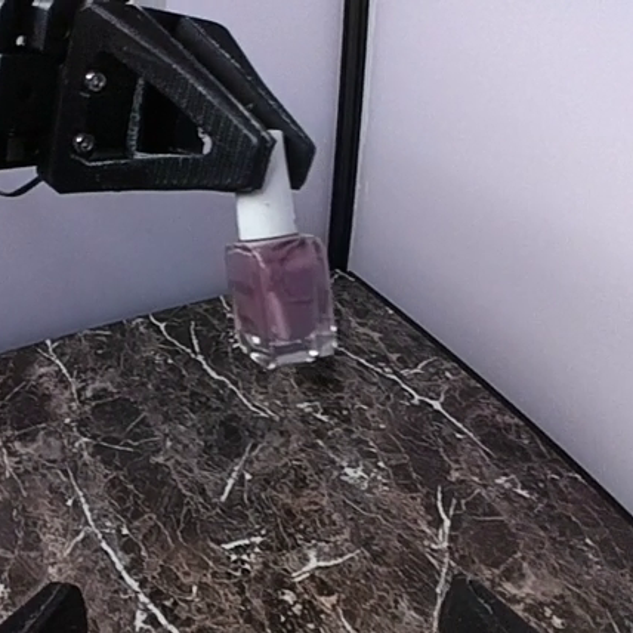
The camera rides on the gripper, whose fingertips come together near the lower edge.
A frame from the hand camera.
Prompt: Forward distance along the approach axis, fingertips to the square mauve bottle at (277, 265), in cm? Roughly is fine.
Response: 7 cm

